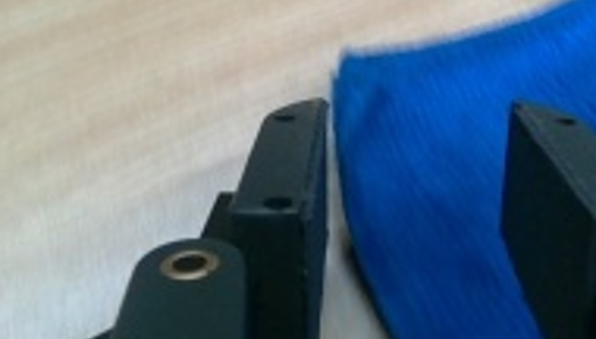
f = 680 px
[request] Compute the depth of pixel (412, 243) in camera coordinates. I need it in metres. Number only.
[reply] 0.121
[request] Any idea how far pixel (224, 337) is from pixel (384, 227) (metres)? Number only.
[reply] 0.064
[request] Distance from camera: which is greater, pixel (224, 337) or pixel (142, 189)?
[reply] pixel (142, 189)
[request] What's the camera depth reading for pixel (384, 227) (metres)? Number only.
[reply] 0.122
